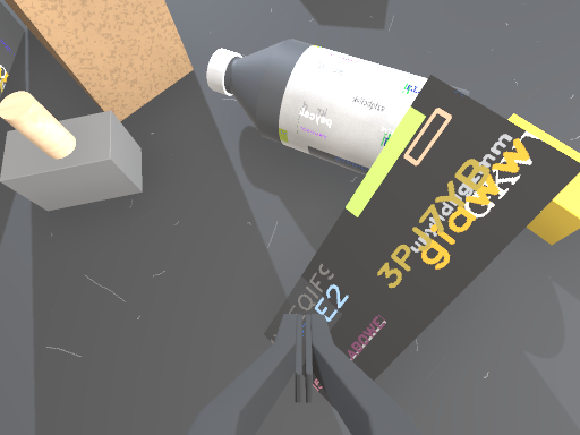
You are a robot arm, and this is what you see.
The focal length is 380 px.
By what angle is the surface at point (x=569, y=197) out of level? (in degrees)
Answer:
0
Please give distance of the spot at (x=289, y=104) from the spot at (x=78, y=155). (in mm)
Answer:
138
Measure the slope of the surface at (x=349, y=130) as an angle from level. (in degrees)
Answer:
53
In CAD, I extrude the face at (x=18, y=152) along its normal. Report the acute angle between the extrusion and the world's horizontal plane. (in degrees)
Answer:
90
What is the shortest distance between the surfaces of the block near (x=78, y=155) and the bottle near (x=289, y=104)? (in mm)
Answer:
67
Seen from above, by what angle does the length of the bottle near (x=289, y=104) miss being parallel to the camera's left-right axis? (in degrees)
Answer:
26
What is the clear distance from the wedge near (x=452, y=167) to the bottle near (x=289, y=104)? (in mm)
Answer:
4
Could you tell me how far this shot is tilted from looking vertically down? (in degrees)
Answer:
24
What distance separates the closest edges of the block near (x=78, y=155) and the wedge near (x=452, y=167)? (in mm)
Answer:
138
